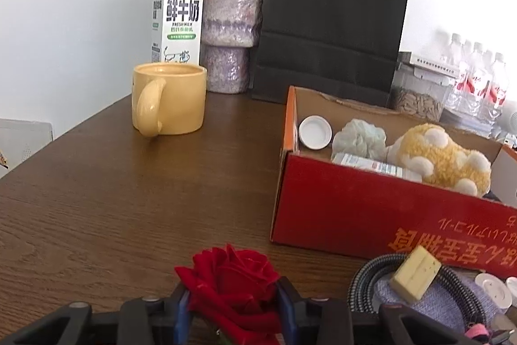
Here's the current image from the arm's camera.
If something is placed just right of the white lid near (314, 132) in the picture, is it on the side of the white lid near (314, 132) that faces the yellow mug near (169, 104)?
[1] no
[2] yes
[1]
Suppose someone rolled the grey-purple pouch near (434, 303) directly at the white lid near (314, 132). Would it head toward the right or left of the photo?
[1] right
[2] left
[2]
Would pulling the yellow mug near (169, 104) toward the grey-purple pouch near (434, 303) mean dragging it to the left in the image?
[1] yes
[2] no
[2]
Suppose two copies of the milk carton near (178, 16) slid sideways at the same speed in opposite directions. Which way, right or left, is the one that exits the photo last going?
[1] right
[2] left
[1]
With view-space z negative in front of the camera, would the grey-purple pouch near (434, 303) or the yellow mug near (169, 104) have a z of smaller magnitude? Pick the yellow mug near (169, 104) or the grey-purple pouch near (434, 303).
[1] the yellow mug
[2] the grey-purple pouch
[2]
